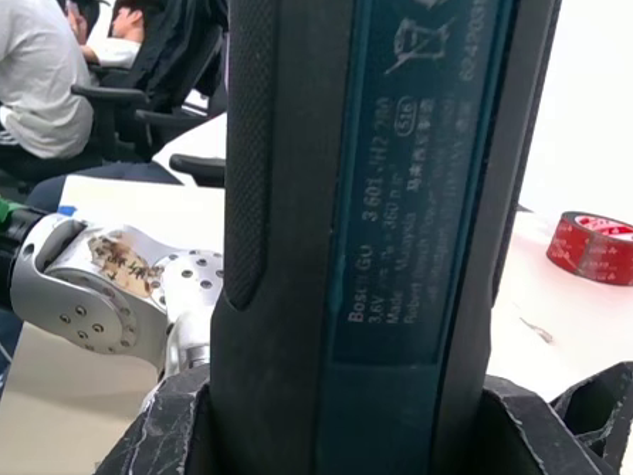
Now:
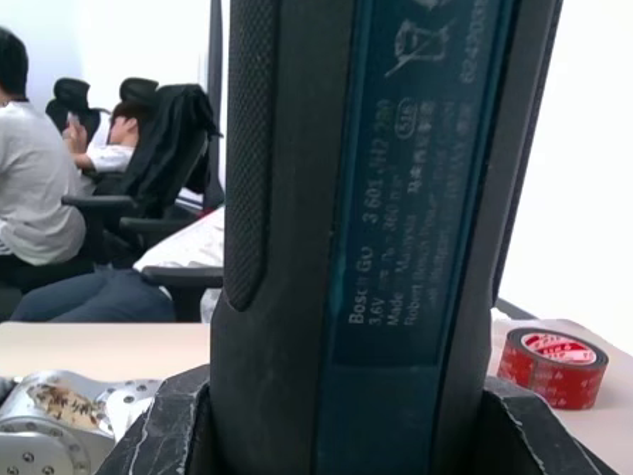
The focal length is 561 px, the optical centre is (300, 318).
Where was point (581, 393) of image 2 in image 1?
[630, 269]
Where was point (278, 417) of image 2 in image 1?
on the gripper
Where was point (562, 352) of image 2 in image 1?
[611, 234]
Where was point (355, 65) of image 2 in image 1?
on the gripper
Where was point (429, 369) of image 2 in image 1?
on the gripper
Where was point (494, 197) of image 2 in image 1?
on the gripper
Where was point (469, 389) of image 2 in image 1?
on the gripper
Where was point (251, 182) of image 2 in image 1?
on the gripper
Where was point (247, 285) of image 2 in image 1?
on the gripper
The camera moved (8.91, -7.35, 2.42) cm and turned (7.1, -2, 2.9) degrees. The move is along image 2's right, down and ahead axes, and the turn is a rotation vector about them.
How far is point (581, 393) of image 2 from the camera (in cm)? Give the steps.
In image 1: (630, 269)
Lens distortion: small
Without the rotation = (630, 269) rotated by (-7.1, 2, -2.9) degrees = (654, 321)
Disparity in x = 654 - 581 = 73 px
Pixels from centre = 654 - 300 = 354 px
Depth = (focal length * move right - pixels from centre * move ahead) / disparity = (561 * 8.91 - 354 * 2.42) / 73 = (4998.51 - 856.68) / 73 = 4141.83 / 73 = 56.7 cm
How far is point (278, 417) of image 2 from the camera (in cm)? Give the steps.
In image 1: it moves with the camera, so can't triangulate
Depth by eye ~ 6.6 cm
